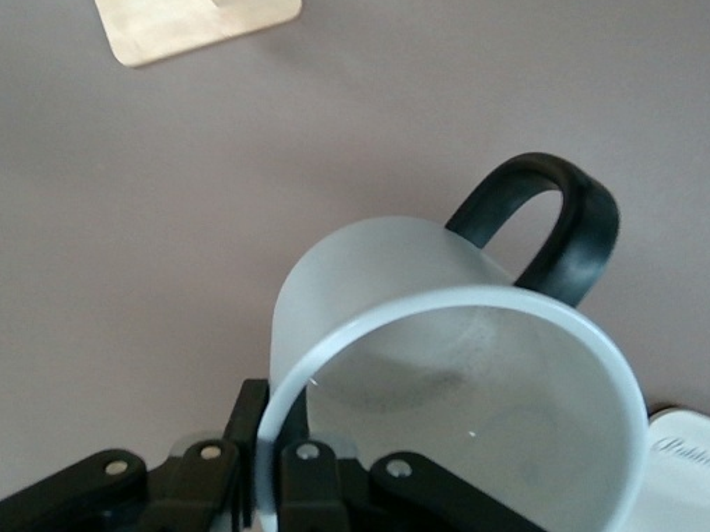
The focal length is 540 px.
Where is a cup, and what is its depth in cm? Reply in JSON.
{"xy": [415, 348], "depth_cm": 21.5}
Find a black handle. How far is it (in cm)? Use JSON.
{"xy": [563, 268], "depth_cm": 11.6}
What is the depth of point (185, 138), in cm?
47.1
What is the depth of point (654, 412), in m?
0.551
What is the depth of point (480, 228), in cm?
16.4
